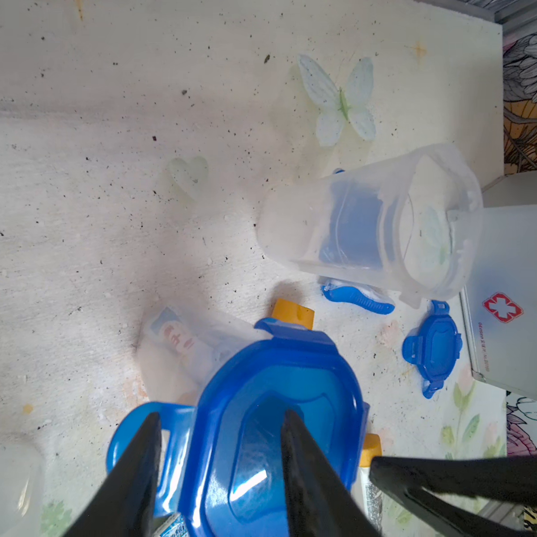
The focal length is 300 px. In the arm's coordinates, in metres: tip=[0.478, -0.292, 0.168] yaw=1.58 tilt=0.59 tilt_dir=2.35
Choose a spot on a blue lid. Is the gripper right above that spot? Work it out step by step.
Blue lid: pixel (432, 349)
Where the gripper would land: (214, 416)
Error right in the picture ≈ 0.367 m
Error up in the picture ≈ -0.082 m (as if seen from straight overhead; perspective puts the point's pixel above the landing spot)
Picture right, in the arm's axes = (cos(yaw), sin(yaw)) = (cos(1.58), sin(1.58)) = (-0.009, 1.000)
Picture up, in the arm's axes = (-sin(yaw), cos(yaw)) = (-1.000, -0.009)
Move = error right × picture right + error up × picture up = 0.367 × (-0.009, 1.000) + (-0.082) × (-1.000, -0.009) = (0.079, 0.368) m
Target = tip + move = (0.478, -0.292) + (0.079, 0.368) = (0.557, 0.076) m
Length of the move = √(0.079² + 0.368²) = 0.376 m
Lined up (within 0.02 m)? 0.376 ≥ 0.02, so no
